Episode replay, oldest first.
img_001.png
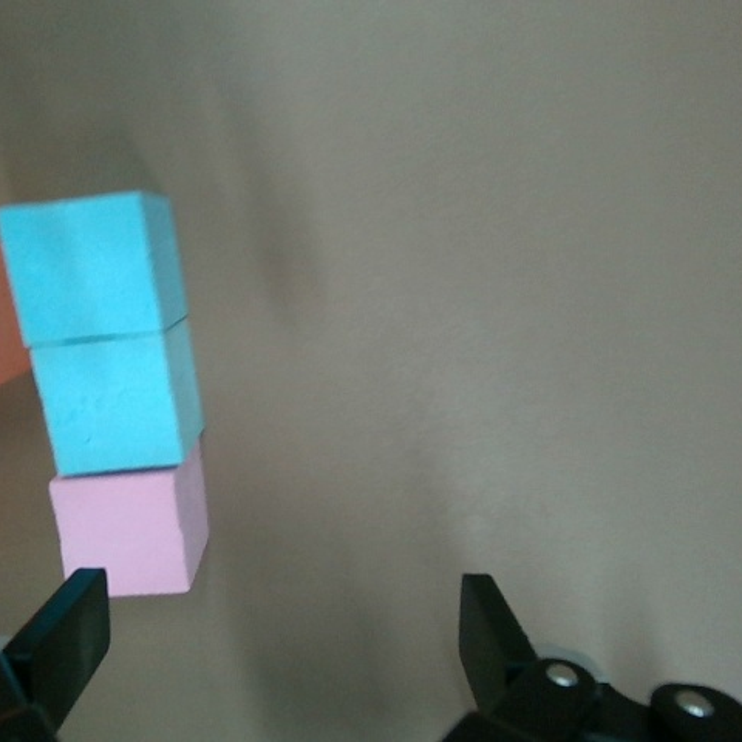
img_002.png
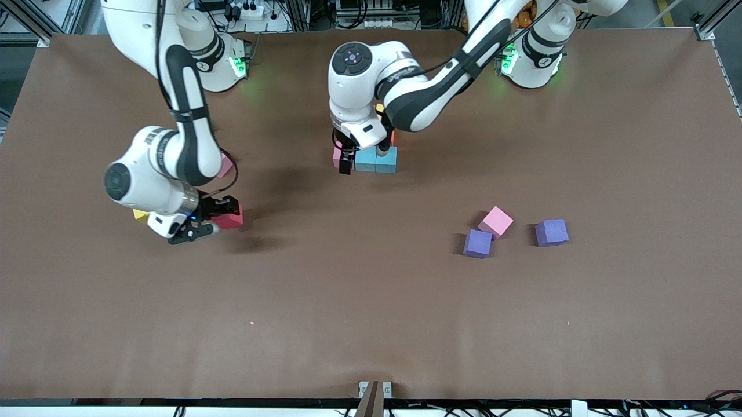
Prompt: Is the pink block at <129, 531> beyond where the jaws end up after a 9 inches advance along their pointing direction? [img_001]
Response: no

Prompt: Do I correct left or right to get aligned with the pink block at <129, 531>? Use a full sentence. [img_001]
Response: To grasp the pink block at <129, 531>, the jaws have to slide left.

